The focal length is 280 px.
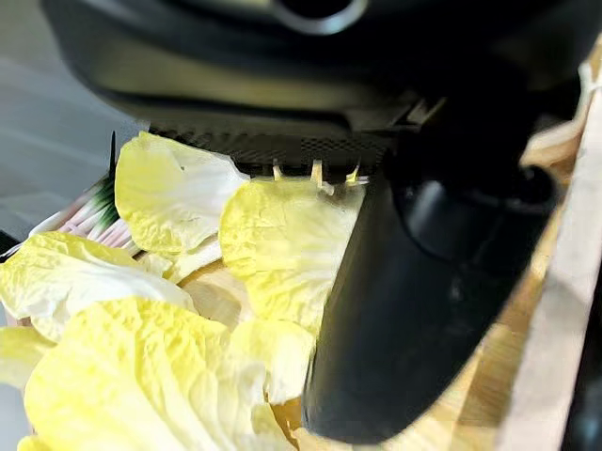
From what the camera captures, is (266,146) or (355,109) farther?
(266,146)

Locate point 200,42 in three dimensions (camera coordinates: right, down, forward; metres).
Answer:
(-0.015, -0.026, 0.039)

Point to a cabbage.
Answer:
(281, 244)

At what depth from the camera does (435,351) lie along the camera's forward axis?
0.06 metres

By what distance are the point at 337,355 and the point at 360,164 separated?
2.10 inches

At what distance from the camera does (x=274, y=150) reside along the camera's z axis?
7.4 centimetres

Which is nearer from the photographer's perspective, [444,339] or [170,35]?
[170,35]

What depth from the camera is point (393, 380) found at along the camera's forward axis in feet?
0.24

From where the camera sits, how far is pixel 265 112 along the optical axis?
0.05 metres

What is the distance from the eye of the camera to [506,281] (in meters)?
0.06

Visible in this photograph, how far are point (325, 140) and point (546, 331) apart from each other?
106mm

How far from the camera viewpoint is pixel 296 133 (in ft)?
0.20

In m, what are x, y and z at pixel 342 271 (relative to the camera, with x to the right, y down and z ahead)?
(0.007, 0.009, 0.071)

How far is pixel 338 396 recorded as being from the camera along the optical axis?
0.08 m

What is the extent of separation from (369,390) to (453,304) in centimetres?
3.6

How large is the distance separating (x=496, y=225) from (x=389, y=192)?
1.9 centimetres

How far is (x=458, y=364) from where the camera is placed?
6.5 centimetres
